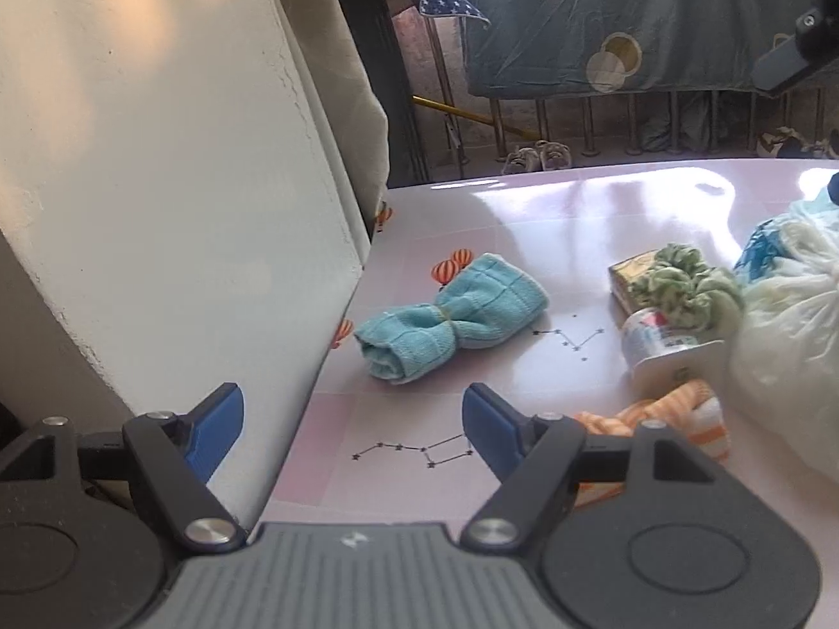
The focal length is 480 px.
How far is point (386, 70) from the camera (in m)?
0.762
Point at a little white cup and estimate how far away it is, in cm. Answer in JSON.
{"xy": [666, 350], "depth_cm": 22.7}
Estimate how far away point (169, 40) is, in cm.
24.0
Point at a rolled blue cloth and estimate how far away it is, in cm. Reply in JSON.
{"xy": [451, 327], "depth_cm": 34.2}
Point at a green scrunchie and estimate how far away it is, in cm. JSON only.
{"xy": [689, 286], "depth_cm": 24.1}
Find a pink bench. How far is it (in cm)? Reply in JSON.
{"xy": [573, 209], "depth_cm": 44.8}
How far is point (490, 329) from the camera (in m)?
0.340
